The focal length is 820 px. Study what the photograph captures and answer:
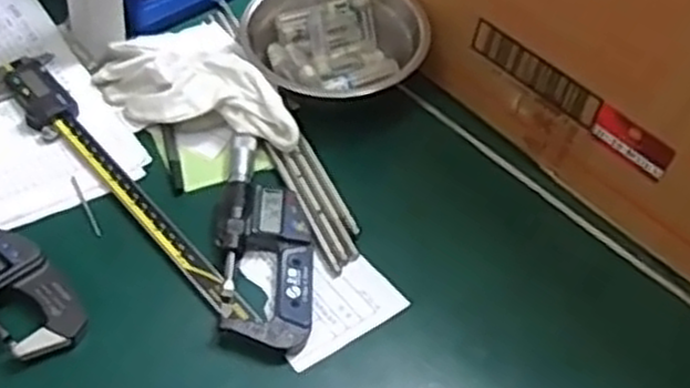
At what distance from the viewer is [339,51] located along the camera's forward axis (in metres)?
0.60

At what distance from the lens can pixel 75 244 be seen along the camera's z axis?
0.48m

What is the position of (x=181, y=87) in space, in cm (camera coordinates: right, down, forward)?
(-11.1, -7.2, 54.2)

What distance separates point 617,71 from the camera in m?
0.51

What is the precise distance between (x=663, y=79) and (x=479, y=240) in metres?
0.14

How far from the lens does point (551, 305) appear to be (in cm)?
50.7

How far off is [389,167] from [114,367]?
0.812ft

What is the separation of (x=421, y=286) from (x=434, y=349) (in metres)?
0.04

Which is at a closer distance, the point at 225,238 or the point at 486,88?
the point at 225,238

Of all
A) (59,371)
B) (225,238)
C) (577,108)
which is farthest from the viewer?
(577,108)

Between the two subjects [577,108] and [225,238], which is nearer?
[225,238]

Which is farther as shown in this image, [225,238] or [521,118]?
[521,118]

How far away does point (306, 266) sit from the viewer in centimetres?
48.2

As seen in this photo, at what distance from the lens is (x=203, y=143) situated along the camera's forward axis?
1.812ft

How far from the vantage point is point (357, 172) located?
0.58 m

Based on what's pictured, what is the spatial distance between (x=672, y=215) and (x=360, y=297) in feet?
0.62

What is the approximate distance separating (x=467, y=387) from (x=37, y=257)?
0.25 m

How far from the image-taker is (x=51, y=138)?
530 millimetres

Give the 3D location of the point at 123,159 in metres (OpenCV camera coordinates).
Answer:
(-0.147, -0.023, 0.527)

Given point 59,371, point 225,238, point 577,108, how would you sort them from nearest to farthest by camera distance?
point 59,371 < point 225,238 < point 577,108

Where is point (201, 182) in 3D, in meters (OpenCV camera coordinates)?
(-0.095, -0.008, 0.527)

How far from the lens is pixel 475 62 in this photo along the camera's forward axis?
22.82 inches

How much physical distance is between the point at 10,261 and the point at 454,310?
0.849 ft
